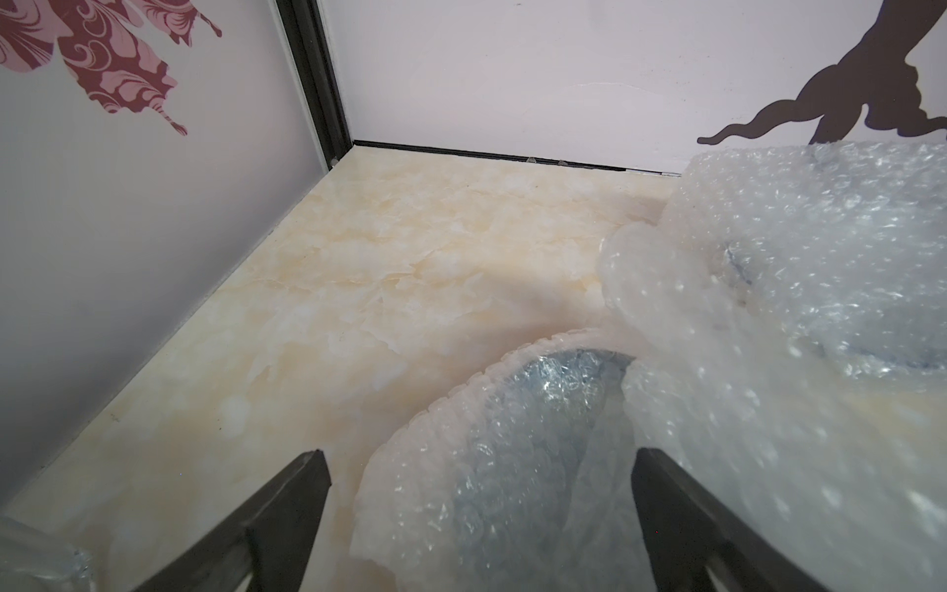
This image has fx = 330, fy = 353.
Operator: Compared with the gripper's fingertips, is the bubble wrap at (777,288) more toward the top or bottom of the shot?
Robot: top
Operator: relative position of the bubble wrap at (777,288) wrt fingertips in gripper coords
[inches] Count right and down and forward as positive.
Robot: +6.3, -0.4, +3.7
